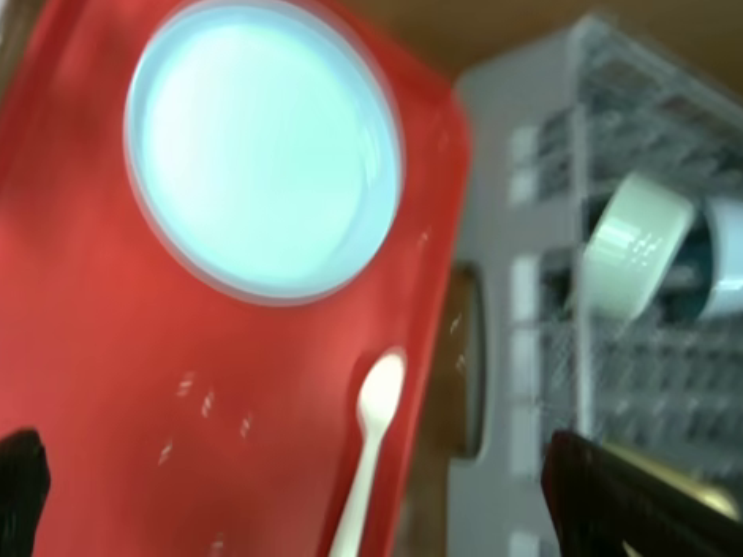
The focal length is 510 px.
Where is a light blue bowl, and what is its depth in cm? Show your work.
Position in the image: (261, 127)
Edge pixels: (163, 27), (361, 269)
Apparent span = √((361 - 163)² + (269 - 27)²) = 313 px
Actual span ≈ 18.6 cm
Depth = focal length × actual span / apparent span = 510 × 18.6 / 313 = 30.3 cm
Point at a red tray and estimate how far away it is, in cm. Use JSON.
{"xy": [181, 388], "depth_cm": 29.0}
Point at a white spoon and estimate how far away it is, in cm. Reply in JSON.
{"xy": [384, 380], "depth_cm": 35.1}
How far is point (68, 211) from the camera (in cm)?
26.8
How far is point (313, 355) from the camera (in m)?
0.335
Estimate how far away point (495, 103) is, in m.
0.396
